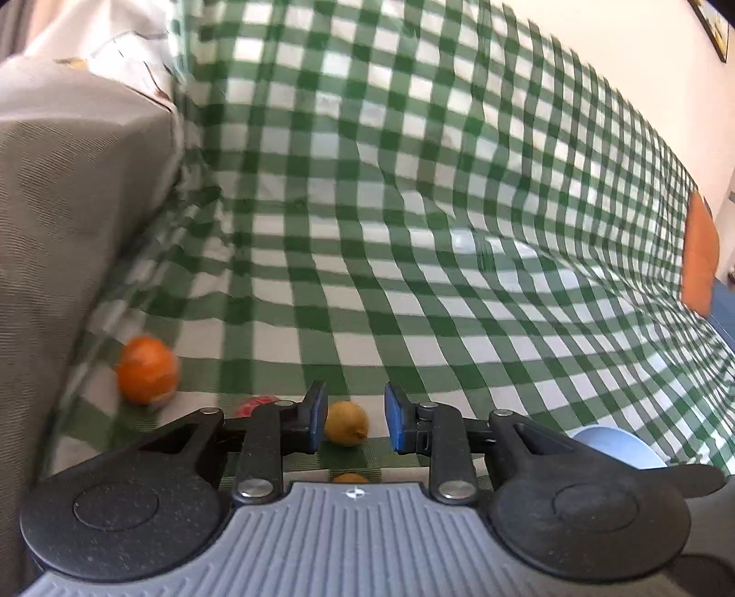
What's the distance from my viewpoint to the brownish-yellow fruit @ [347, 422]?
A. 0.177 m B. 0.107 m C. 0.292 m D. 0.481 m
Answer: A
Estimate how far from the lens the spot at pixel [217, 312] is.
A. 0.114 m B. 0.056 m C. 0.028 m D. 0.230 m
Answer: D
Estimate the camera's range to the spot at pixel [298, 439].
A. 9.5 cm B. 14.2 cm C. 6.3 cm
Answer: A
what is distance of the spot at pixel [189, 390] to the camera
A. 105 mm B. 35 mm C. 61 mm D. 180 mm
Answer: D
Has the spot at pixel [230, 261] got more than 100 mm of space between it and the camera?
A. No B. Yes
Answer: B
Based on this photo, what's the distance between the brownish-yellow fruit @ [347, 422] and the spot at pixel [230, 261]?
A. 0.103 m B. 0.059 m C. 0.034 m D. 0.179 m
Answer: D
